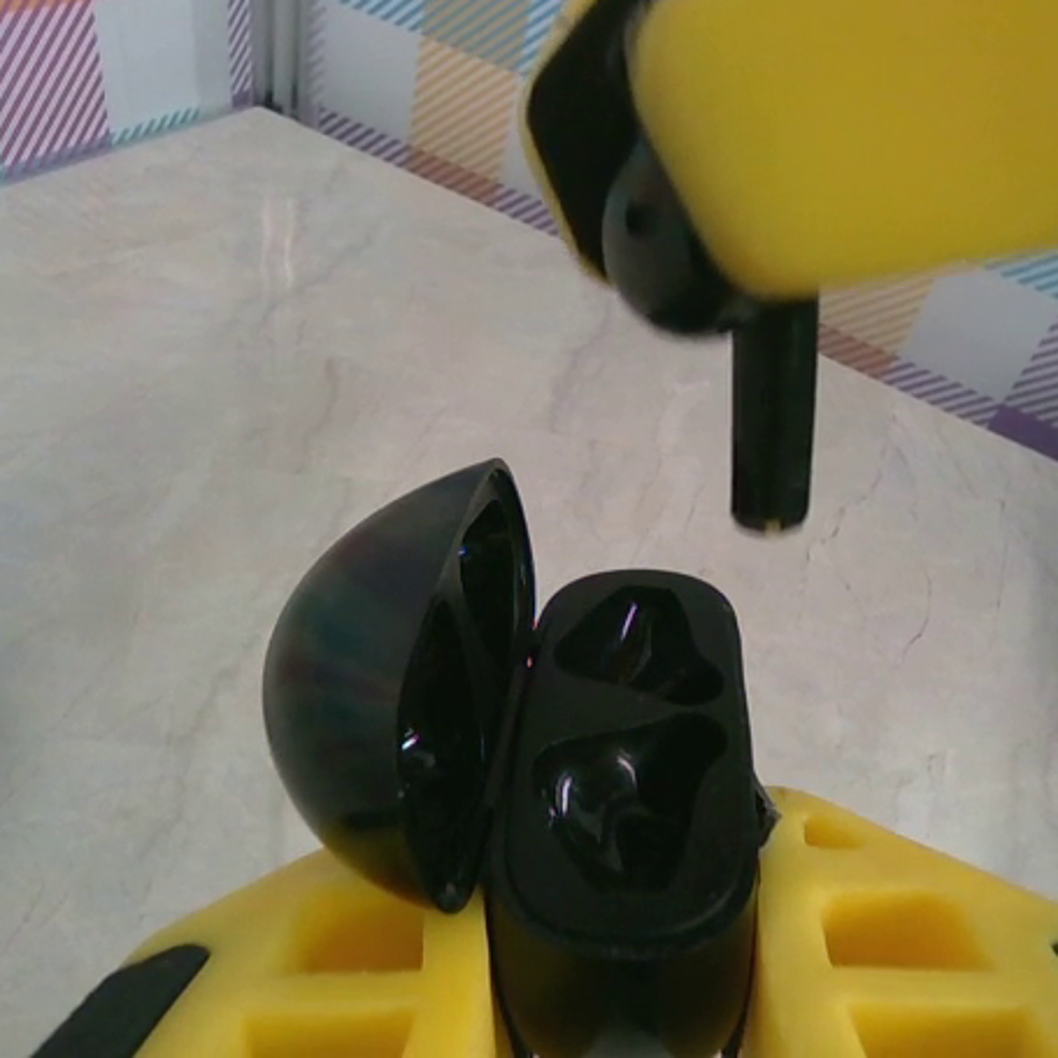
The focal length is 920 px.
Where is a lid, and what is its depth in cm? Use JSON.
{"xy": [398, 645], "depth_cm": 6.4}
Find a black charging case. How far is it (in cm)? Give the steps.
Position in the image: (554, 761)
Opposite edges: (347, 533), (751, 961)
Size in the image = sqrt((751 - 347)^2 + (961 - 533)^2) = 589 px
Real size: about 4.6 cm
Depth = focal length * real size / size in the image = 920 * 4.6 / 589 = 7.2 cm
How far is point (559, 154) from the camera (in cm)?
6.0
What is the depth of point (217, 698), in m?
0.336
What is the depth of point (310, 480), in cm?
43.0
